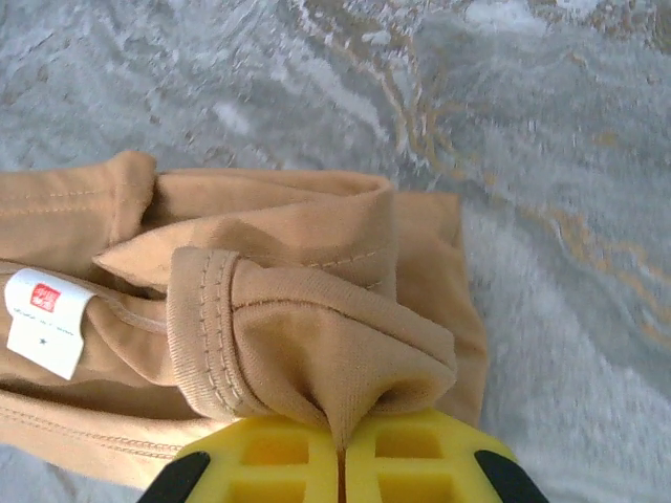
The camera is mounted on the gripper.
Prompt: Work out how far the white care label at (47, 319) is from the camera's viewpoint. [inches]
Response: Around 5 inches.

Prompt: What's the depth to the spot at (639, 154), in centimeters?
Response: Around 17 centimeters.

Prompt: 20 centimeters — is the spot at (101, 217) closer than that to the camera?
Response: Yes.

